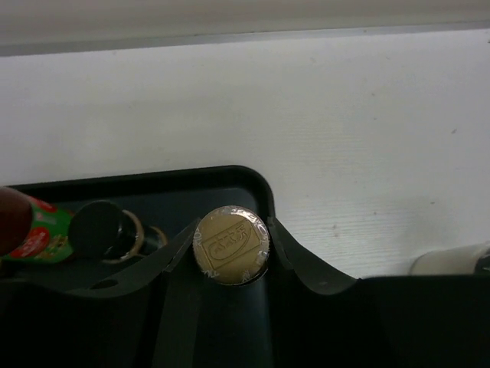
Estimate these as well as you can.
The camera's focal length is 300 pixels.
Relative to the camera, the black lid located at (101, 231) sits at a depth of 199 mm.
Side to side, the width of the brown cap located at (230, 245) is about 27 mm.
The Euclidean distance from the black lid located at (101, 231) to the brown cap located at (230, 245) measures 132 mm.
